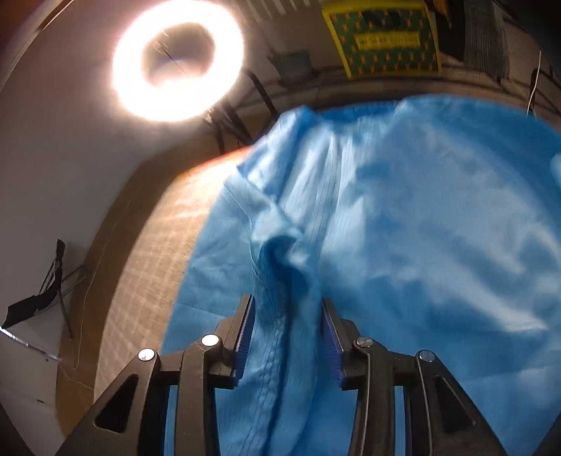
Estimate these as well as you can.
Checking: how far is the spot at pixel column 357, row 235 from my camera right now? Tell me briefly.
About 142 millimeters.

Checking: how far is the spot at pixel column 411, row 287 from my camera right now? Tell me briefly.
About 109 millimeters.

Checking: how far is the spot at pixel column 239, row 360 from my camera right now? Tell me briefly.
About 75 millimeters.

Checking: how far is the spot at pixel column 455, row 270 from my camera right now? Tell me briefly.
About 98 millimeters.

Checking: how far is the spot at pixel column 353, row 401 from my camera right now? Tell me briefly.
About 91 millimeters.

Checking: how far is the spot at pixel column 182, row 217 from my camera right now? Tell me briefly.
About 318 millimeters.

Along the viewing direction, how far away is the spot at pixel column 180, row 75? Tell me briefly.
Its depth is about 285 millimeters.

